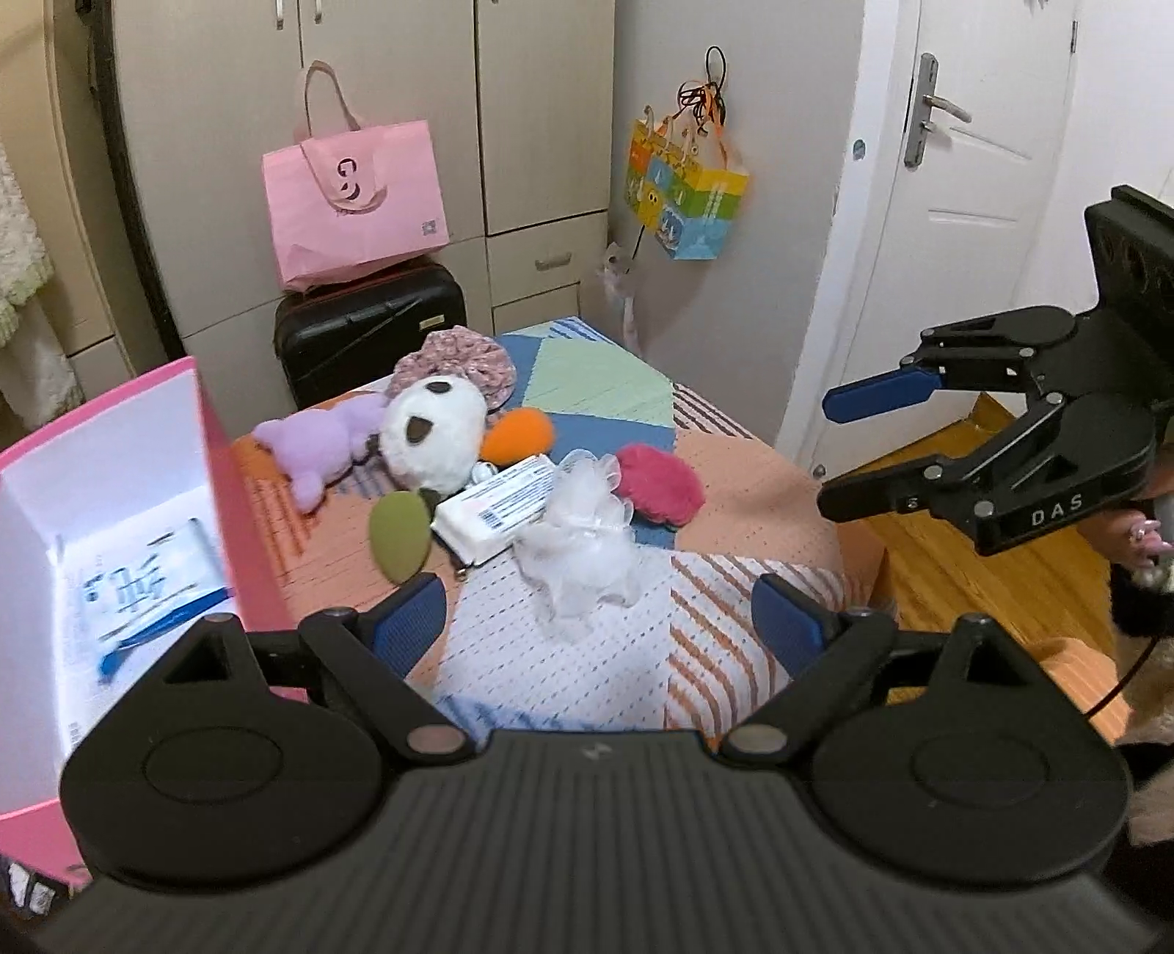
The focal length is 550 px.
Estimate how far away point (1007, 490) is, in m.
0.135
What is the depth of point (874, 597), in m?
0.328
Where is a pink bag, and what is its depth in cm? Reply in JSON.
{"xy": [359, 197], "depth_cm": 81.0}
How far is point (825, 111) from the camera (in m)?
0.680
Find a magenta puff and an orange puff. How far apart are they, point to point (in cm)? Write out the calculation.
Magenta puff: pixel (659, 486), depth ≈ 32.2 cm
Orange puff: pixel (516, 432), depth ≈ 36.4 cm
Difference in the image plane ≈ 9.6 cm
Depth difference = 36.4 - 32.2 = 4.2 cm
Straight-line distance = √(difference in the image plane² + depth difference²) = √(9.6² + 4.2²) = 10.5 cm
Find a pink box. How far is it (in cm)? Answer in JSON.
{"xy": [213, 469], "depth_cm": 23.2}
